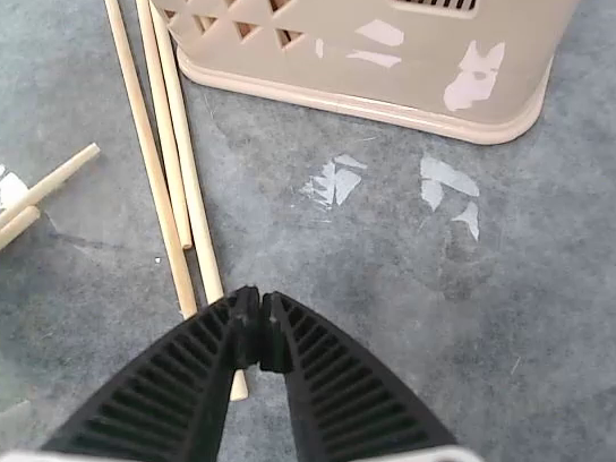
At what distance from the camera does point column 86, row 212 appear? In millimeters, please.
Roughly 200 millimetres
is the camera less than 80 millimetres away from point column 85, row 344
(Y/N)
N
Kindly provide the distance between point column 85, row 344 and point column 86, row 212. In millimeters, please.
Roughly 52 millimetres
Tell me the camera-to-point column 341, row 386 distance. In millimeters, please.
Roughly 97 millimetres
